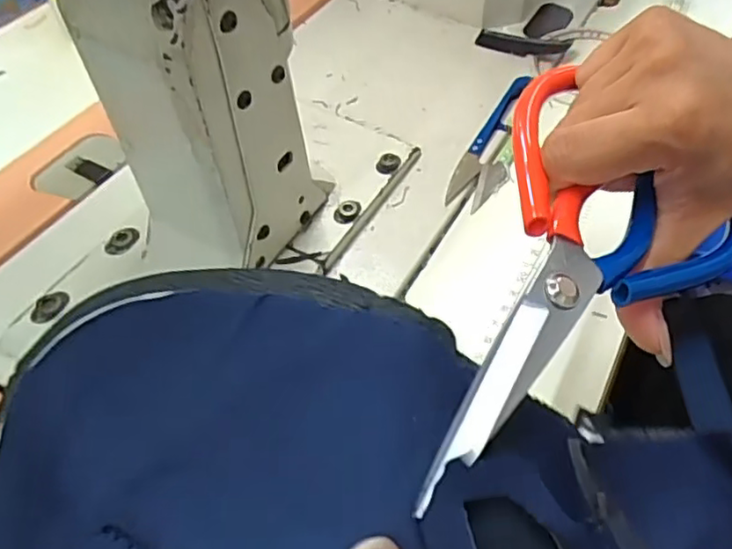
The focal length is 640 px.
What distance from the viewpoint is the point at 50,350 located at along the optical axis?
0.198 meters

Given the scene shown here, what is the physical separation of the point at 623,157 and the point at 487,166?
0.180m

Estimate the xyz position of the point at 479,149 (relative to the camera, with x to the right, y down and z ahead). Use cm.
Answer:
(7.0, -7.7, 38.3)

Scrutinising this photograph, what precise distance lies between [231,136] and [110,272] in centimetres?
11.4

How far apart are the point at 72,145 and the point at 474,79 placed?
0.240 m

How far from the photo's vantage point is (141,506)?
0.167 metres

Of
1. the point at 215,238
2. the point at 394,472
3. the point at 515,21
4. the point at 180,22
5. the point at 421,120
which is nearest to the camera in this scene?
the point at 394,472

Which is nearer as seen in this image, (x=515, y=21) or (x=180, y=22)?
(x=180, y=22)

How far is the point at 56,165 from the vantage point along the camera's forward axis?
0.390m

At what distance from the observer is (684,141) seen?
18.9 centimetres

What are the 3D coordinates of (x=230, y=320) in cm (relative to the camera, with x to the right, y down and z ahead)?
(-3.4, 1.2, 18.3)

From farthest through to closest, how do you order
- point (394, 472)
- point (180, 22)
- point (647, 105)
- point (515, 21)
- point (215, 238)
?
point (515, 21) → point (215, 238) → point (180, 22) → point (647, 105) → point (394, 472)

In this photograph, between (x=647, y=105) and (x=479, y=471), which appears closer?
(x=479, y=471)

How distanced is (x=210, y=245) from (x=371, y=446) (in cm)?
17.6

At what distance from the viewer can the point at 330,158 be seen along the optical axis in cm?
37.5

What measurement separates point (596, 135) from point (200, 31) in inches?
5.43

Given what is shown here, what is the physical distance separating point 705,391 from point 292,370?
157mm

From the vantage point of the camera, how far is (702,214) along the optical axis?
21.7 cm

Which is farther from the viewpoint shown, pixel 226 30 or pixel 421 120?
pixel 421 120

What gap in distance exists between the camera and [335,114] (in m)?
0.407

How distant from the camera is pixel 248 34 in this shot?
0.243 m

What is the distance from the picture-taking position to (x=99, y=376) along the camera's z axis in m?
0.184

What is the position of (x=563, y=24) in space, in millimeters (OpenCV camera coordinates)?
(151, -192, 460)
